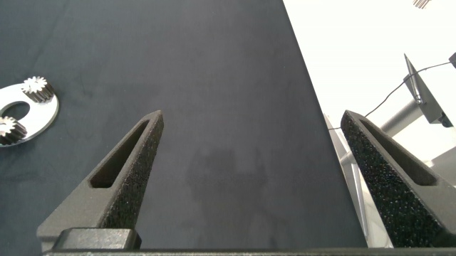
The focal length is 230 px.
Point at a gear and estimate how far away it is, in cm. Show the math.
Pixel: (13, 131)
Edges: (13, 118), (13, 143)
Apparent size = 143 - 118 = 25 px
Physical size ~ 4.2 cm
Depth = focal length * physical size / apparent size = 230 * 4.2 / 25 = 38.6 cm
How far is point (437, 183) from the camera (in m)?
0.079
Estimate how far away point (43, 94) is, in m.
0.428
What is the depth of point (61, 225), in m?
0.065
